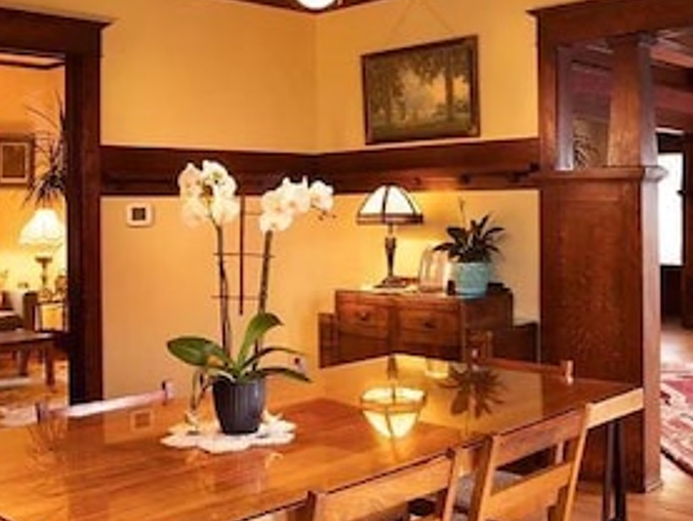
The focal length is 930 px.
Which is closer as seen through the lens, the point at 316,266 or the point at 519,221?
the point at 519,221

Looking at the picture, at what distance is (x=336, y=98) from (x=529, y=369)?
108 inches

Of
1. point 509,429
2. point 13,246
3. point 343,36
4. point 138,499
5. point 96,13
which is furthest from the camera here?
point 13,246

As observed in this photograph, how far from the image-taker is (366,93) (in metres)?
5.33

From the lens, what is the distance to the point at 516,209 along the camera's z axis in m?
4.74

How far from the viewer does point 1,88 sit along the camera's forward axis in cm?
869

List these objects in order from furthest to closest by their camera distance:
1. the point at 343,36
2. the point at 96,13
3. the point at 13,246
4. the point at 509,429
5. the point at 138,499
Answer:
the point at 13,246
the point at 343,36
the point at 96,13
the point at 509,429
the point at 138,499

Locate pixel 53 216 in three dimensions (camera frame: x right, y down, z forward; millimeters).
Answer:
(-2610, -404, 8343)

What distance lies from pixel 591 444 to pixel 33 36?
3.23m

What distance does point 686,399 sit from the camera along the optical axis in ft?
20.9

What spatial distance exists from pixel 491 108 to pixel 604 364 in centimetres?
139

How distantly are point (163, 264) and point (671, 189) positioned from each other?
7522 mm

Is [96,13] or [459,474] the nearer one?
[459,474]

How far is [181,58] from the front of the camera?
494 centimetres

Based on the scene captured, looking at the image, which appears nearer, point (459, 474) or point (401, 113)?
point (459, 474)

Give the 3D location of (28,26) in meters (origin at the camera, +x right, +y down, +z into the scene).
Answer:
(-1.48, -1.09, 4.27)

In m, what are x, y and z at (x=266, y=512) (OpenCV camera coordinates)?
(-0.15, 0.48, 1.84)

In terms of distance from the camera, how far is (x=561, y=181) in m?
4.47

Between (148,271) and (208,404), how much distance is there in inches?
87.0

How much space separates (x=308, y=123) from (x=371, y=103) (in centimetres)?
48

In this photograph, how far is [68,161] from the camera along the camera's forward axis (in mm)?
4601

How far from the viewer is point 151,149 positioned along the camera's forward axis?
4824mm

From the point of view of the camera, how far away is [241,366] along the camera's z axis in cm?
233
